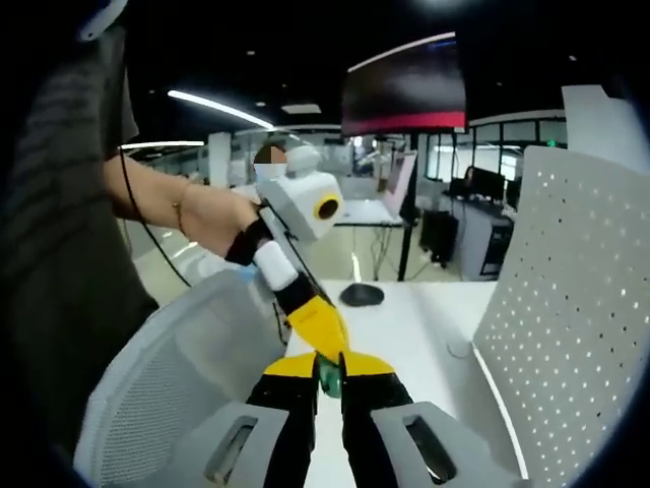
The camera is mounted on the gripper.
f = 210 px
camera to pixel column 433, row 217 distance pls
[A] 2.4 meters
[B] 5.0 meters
A
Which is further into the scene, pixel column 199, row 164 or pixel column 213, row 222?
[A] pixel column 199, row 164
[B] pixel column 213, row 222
A
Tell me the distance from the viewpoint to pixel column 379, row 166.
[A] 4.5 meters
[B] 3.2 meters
A
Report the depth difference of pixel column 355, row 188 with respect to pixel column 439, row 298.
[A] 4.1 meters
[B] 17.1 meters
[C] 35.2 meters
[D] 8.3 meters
A
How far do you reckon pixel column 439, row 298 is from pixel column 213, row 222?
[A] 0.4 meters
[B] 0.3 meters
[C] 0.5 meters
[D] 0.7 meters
C
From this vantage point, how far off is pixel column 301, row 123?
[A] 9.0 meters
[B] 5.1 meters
B
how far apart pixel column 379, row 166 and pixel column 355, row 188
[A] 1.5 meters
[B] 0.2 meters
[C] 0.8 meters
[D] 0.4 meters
C
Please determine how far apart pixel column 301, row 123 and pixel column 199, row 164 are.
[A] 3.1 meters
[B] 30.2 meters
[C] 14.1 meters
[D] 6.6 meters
A
